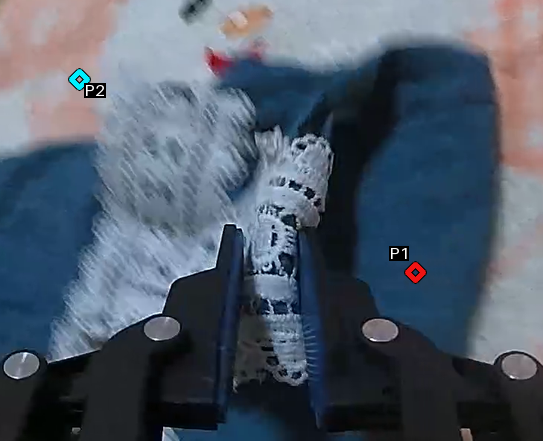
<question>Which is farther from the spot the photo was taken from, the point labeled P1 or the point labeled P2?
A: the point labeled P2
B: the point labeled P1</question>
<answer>A</answer>
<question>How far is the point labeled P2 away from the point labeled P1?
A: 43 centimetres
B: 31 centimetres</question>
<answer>B</answer>
